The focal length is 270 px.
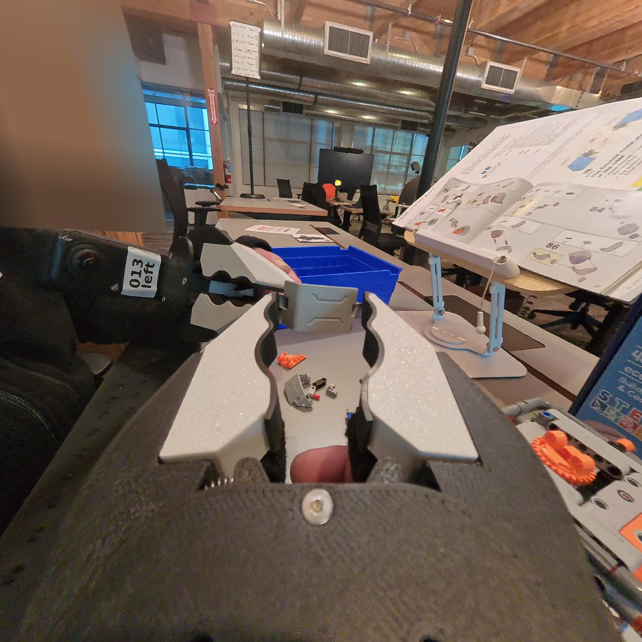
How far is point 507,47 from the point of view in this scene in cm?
426.6

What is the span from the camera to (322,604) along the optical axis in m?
0.039

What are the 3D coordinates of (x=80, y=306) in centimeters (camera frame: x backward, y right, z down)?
(-32.8, -29.3, -1.7)

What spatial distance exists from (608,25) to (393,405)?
6.178 m

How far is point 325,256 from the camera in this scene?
67.9 cm

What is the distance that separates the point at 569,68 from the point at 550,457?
733.3cm

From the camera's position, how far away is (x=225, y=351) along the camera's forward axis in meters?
0.092

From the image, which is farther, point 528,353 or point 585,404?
point 528,353

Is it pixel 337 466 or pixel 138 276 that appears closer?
pixel 337 466

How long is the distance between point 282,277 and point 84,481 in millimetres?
233

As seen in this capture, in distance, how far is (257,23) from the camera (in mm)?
3952

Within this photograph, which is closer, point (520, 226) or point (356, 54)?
point (520, 226)

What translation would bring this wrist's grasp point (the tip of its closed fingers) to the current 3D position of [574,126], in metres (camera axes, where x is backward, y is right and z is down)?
(-0.253, 0.382, -0.278)

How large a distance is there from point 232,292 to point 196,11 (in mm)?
5378

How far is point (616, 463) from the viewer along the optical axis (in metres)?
0.154

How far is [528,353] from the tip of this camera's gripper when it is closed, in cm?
49.8

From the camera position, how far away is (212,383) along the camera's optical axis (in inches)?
3.13

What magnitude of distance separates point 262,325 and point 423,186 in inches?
47.60

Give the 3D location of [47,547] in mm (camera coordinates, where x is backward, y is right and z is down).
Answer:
(-177, -180, 149)

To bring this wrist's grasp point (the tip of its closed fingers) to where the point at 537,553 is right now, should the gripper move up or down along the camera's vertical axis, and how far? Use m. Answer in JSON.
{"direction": "down", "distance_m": 0.056}

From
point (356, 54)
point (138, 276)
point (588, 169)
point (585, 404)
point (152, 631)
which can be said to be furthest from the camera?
point (356, 54)

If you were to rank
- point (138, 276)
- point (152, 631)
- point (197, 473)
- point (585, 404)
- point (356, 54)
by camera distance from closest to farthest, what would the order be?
point (152, 631), point (197, 473), point (138, 276), point (585, 404), point (356, 54)

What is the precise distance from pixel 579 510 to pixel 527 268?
269 mm

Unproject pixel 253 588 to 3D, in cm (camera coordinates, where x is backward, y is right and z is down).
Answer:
(-4.0, -1.0, 4.0)

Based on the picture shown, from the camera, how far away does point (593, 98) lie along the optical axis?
4725 millimetres

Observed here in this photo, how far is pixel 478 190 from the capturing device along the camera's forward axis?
1.520 feet

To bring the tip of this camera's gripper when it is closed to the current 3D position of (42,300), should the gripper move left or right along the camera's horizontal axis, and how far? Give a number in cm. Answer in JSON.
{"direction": "left", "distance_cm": 27.1}
